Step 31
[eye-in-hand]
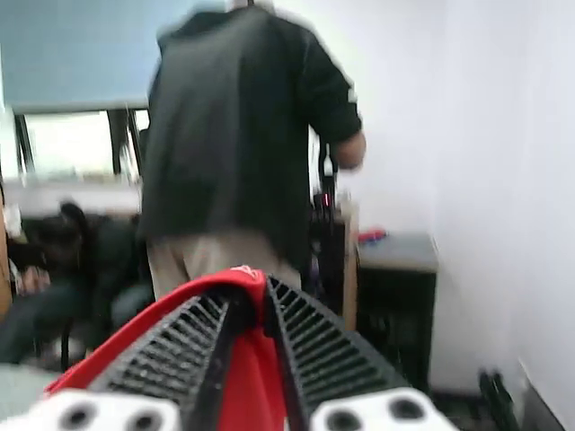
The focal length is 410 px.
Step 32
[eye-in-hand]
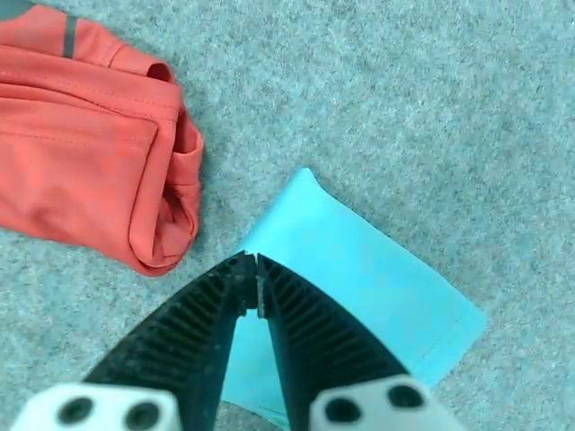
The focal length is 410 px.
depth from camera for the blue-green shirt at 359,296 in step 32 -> Approx. 25.1cm
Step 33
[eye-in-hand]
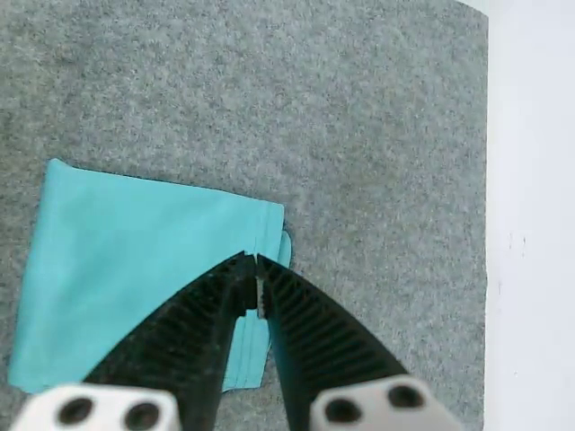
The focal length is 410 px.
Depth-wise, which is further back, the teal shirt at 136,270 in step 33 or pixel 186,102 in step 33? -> Pixel 186,102 in step 33
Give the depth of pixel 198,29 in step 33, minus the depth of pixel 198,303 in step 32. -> 21.1cm
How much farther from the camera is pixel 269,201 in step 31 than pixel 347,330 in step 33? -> 62.7cm
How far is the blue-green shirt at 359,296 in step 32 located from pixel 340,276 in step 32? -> Approx. 1.9cm
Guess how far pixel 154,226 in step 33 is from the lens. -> Approx. 27.4cm
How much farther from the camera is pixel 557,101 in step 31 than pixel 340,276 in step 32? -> 62.8cm
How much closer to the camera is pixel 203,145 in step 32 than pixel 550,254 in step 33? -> 17.3cm
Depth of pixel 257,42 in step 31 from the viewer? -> Approx. 68.5cm
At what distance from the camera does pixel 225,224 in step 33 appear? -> Approx. 29.1cm
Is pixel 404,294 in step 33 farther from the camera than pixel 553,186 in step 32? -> Yes
